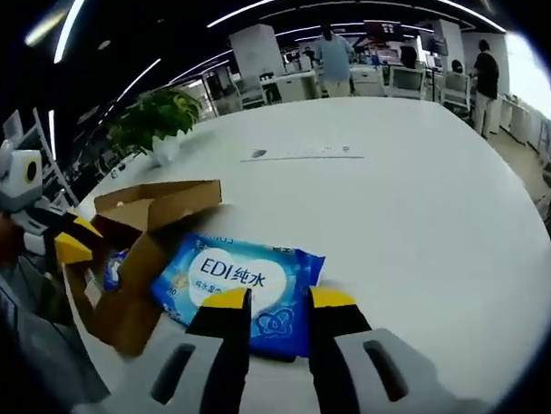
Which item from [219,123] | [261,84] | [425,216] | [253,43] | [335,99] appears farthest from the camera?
[253,43]

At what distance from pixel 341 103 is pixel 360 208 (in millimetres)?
631

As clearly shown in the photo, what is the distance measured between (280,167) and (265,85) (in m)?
3.229

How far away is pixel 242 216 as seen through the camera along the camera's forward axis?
30.5 cm

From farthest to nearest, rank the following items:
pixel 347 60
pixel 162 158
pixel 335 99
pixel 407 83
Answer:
1. pixel 347 60
2. pixel 407 83
3. pixel 335 99
4. pixel 162 158

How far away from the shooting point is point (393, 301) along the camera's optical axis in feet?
0.486

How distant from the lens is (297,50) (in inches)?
170.25

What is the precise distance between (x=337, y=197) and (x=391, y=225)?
3.72 inches

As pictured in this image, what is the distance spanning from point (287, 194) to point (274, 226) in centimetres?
7.0

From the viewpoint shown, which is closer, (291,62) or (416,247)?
(416,247)

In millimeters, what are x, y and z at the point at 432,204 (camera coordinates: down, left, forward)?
(-3, -235, 215)

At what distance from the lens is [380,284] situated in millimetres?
168

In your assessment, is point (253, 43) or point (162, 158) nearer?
point (162, 158)

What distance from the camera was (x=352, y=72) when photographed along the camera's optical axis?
2026 millimetres

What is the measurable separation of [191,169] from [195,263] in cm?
40.2

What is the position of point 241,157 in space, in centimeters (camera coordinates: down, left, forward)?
(-12.8, 8.8, 47.8)

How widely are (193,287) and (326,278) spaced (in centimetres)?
14.4

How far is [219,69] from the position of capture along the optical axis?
15.131 ft

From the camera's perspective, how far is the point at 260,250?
0.650 ft

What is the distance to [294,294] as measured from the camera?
155mm

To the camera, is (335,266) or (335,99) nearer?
(335,266)

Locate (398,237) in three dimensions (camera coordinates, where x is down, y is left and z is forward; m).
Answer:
(0.038, -0.152, 0.200)

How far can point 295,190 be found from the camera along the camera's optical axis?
1.047ft
